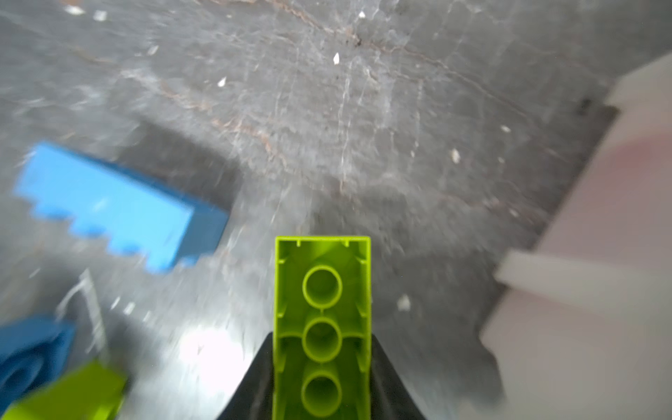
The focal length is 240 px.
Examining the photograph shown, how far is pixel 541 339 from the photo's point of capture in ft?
0.255

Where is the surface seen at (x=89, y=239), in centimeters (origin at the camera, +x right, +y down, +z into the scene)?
(-11.4, 1.4, 11.5)

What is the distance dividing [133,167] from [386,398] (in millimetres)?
139

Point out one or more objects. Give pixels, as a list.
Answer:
- lime green brick (322, 320)

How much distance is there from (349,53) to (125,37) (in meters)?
0.114

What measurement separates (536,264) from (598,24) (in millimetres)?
116

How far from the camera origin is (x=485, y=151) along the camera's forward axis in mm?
111

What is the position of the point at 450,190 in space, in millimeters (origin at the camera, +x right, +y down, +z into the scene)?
(61, -8, 111)

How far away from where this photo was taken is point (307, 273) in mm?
75

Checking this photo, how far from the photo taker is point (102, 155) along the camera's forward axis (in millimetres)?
117

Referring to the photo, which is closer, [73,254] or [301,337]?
[301,337]

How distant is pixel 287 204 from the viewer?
0.113 metres

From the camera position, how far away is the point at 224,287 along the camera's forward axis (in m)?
0.112

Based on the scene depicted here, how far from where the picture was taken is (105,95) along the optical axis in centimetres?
11.9

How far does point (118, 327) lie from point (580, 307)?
0.599 feet

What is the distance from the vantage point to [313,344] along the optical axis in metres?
0.076

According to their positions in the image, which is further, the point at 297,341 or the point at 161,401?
the point at 161,401
